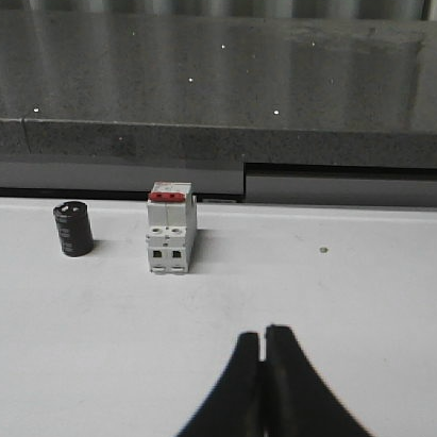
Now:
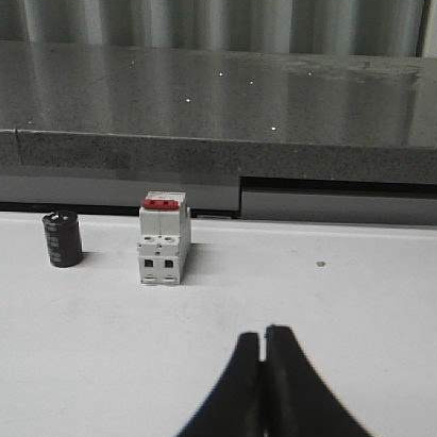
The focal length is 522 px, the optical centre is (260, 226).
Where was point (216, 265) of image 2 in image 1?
[222, 252]
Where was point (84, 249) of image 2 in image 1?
[94, 237]
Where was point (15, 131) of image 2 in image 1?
[22, 120]
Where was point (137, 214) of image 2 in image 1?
[144, 202]
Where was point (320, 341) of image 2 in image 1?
[322, 331]
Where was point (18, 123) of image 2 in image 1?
[24, 111]
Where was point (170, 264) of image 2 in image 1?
[178, 254]
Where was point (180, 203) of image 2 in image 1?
[186, 195]
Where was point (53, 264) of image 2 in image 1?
[65, 253]
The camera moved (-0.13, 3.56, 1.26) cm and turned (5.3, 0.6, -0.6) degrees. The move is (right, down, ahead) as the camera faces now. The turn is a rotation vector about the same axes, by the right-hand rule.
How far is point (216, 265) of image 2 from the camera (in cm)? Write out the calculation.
Match in image 1: (222, 252)
Lens distortion: small
Corrected for the turn = (222, 252) rotated by (-5.3, -0.6, 0.6) degrees = (216, 300)
Shift in y = 300 - 265 = 35 px
Pixels from centre = 300 - 226 = 74 px
Depth = (focal length * move down - pixels from centre * move ahead) / shift = (522 * 3.56 - 74 * 1.26) / 35 = (1858.32 - 93.24) / 35 = 1765.08 / 35 = 50.4 cm
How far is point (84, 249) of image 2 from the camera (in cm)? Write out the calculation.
Match in image 1: (94, 237)
Lens distortion: small
Corrected for the turn = (94, 237) rotated by (-5.3, -0.6, 0.6) degrees = (87, 284)
Shift in y = 284 - 249 = 35 px
Pixels from centre = 284 - 226 = 58 px
Depth = (focal length * move down - pixels from centre * move ahead) / shift = (522 * 3.56 - 58 * 1.26) / 35 = (1858.32 - 73.08) / 35 = 1785.24 / 35 = 51.0 cm
